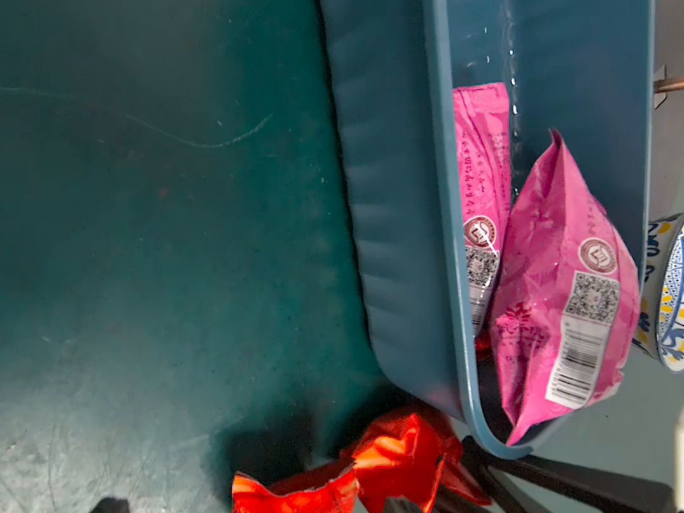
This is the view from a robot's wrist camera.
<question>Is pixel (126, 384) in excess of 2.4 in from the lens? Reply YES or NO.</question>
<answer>YES.</answer>
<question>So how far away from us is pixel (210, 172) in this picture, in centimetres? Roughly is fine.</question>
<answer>Its depth is about 16 cm.</answer>
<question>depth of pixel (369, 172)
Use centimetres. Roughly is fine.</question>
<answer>Its depth is about 18 cm.</answer>
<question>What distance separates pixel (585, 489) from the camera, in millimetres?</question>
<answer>200 mm, roughly.</answer>
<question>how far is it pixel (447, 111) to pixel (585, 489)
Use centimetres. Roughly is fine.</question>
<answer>That's roughly 16 cm.</answer>
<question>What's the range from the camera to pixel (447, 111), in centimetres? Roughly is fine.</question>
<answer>It's 14 cm away.</answer>
